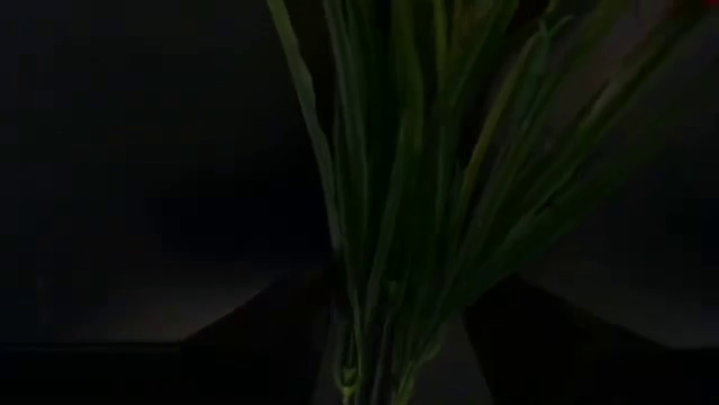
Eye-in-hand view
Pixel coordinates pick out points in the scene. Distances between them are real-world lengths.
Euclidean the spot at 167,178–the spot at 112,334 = 53 millimetres
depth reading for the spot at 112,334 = 109 millimetres
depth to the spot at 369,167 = 90 millimetres
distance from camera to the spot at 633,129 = 97 millimetres
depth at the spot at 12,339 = 108 millimetres
